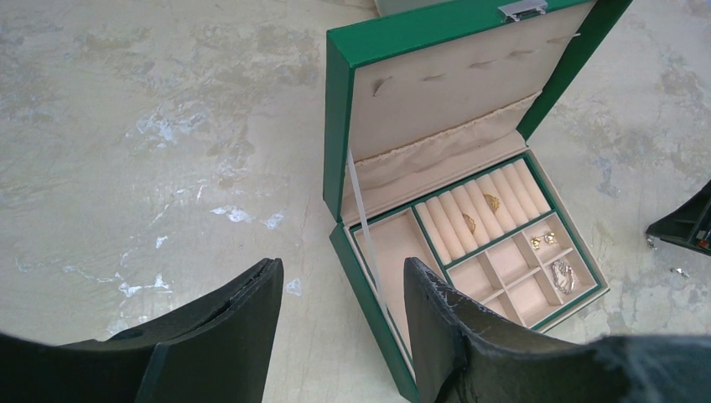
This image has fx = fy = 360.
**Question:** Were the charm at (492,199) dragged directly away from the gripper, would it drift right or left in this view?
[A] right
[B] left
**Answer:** A

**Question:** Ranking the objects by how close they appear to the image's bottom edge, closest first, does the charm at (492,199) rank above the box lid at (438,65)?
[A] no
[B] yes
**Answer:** B

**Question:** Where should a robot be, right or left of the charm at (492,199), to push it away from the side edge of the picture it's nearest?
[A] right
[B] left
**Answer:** A

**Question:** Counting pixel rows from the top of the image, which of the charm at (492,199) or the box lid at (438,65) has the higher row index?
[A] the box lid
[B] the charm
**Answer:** B

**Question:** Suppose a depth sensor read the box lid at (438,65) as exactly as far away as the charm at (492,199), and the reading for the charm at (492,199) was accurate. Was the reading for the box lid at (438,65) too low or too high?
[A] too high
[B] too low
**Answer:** A

